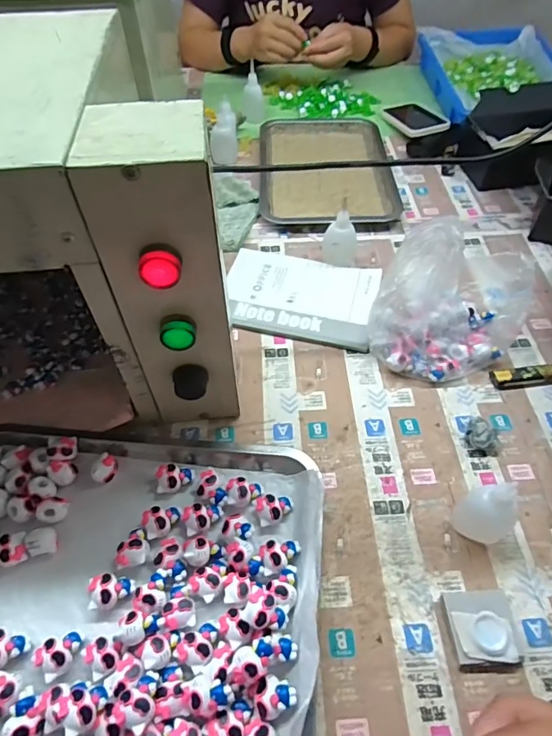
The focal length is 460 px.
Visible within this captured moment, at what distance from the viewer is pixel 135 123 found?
0.964 feet

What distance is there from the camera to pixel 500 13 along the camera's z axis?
1.663m

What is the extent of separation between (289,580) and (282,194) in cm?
55.6

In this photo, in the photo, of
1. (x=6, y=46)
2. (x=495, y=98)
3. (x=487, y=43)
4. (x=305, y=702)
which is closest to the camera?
(x=305, y=702)

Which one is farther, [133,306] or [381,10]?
[381,10]

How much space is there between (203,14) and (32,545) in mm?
1043

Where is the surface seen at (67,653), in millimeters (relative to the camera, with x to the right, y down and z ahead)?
(-153, 210, 340)

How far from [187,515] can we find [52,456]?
140 mm

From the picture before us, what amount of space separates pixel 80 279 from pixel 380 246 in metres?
0.443

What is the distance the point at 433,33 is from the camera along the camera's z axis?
925mm

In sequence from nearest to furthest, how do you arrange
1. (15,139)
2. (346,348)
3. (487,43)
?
(15,139) → (346,348) → (487,43)

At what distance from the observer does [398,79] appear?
0.953m

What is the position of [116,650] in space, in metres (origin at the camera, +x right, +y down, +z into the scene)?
(-0.117, 0.207, 0.340)

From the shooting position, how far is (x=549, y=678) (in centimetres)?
34.6

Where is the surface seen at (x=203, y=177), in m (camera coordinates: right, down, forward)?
(-0.043, -0.113, 0.275)

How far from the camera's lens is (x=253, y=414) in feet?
1.609

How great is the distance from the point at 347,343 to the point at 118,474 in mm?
287

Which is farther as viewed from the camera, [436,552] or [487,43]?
[487,43]

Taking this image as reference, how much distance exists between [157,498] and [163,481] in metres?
0.020

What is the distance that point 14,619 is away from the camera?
0.369 metres

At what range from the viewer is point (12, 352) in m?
0.519

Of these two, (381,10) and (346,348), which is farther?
(381,10)

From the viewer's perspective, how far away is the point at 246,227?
0.669 metres
